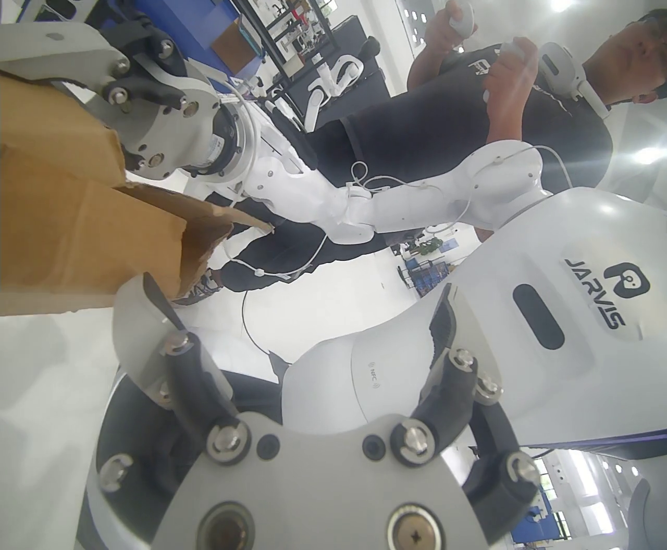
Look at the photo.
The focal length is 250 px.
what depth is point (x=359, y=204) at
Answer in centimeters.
48.7 centimeters.

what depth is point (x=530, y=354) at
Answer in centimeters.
24.1 centimeters.

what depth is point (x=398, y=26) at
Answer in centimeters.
510.3 centimeters.

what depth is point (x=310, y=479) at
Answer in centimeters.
5.1 centimeters.

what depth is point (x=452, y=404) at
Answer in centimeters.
6.6 centimeters.

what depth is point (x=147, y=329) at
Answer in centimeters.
8.0 centimeters.

